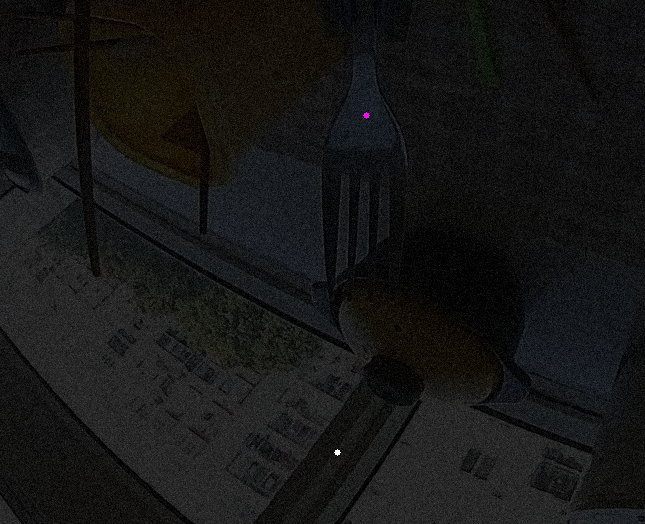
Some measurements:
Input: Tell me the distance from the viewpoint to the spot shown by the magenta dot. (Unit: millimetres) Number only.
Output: 132
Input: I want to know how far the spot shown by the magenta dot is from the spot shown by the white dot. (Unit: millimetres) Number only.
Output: 450
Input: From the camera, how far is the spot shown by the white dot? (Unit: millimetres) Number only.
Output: 518
